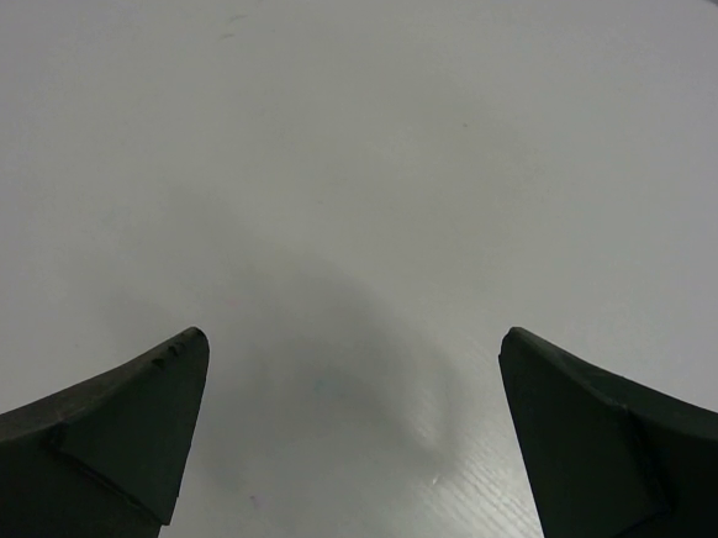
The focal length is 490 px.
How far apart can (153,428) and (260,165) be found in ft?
0.732

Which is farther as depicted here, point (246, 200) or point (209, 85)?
point (209, 85)

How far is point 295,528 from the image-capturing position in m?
0.251

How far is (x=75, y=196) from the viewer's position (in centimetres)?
30.8

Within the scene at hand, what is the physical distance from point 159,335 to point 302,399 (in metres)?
0.092

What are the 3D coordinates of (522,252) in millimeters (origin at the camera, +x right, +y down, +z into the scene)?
(96, -10, 283)

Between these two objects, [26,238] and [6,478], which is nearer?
[6,478]

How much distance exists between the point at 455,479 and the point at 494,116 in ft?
0.713

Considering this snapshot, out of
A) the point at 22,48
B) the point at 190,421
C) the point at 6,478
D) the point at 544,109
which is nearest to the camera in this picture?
the point at 6,478

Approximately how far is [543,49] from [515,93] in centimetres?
4.0

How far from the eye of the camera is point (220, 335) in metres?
0.279

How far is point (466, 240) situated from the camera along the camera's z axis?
0.942ft

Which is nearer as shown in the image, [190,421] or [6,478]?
[6,478]

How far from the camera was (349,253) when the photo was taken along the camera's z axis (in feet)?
0.946

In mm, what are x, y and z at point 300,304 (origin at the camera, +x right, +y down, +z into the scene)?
(-34, 20, 282)

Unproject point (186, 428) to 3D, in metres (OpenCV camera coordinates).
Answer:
(-0.046, 0.043, 0.130)

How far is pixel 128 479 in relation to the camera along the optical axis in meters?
0.097

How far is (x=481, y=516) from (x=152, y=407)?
0.201 metres

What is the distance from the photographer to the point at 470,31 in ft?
1.072

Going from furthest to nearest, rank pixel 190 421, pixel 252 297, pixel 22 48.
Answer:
pixel 22 48, pixel 252 297, pixel 190 421

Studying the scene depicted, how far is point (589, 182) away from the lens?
293 mm

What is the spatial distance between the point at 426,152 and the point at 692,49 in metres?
0.193

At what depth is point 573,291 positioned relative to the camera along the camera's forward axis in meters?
0.276
